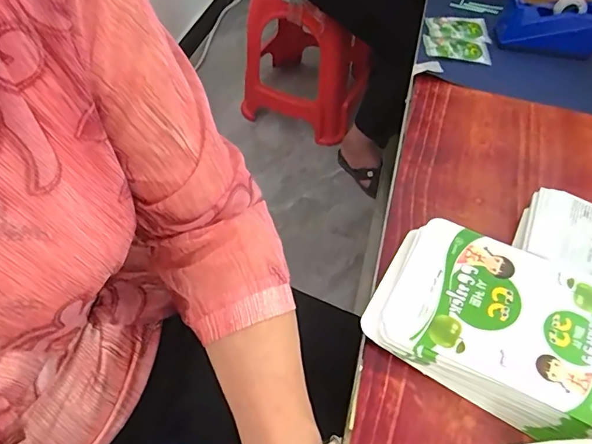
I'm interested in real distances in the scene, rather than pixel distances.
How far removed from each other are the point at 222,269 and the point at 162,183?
71 millimetres

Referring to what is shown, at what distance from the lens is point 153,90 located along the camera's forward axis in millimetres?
241

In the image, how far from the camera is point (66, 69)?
203mm

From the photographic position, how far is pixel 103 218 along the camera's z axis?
25.0 cm

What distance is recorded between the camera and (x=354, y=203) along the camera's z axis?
1258 mm

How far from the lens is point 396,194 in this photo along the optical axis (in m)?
0.52

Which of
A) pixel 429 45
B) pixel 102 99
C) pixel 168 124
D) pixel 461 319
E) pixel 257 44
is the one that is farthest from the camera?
pixel 257 44

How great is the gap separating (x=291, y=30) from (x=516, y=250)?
1.32 metres

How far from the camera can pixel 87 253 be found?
9.54 inches

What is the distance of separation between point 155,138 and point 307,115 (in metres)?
1.14

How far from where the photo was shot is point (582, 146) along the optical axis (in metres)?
0.58

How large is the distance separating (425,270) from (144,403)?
29.3 centimetres

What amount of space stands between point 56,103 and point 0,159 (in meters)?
0.04

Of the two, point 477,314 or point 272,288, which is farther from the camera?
point 477,314

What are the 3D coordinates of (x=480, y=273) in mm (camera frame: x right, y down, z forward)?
(179, 50, 420)

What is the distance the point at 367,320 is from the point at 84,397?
230 mm

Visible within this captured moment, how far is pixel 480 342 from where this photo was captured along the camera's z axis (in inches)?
14.88

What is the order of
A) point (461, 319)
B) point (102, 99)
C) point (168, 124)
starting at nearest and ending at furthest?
point (102, 99), point (168, 124), point (461, 319)

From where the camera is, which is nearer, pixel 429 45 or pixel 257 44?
pixel 429 45

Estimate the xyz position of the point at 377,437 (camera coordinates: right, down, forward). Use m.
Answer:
(0.067, 0.177, 0.364)

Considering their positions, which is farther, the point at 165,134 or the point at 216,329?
the point at 216,329

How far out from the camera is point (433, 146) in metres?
0.57

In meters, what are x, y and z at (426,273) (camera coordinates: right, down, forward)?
(0.126, 0.050, 0.421)
